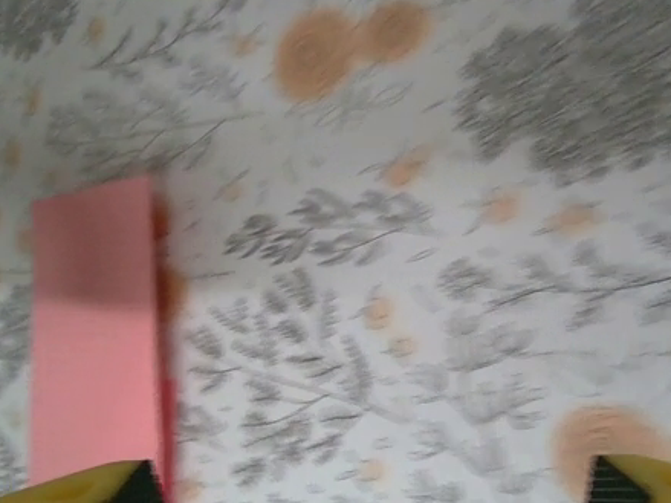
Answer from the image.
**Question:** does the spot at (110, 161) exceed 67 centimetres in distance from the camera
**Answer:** Nope

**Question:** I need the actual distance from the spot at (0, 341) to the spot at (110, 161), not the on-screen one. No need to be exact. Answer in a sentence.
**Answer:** They're about 13 centimetres apart.

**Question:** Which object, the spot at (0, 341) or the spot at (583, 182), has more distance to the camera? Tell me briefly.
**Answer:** The spot at (0, 341), I'd say.

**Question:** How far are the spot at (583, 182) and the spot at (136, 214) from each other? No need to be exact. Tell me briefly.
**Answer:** 22 centimetres

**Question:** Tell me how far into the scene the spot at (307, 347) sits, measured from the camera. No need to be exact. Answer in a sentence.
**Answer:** I'd estimate 27 centimetres.

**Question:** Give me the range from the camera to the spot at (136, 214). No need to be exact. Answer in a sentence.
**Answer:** That's 32 centimetres.

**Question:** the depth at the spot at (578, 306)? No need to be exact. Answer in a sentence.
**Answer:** It's about 22 centimetres away.

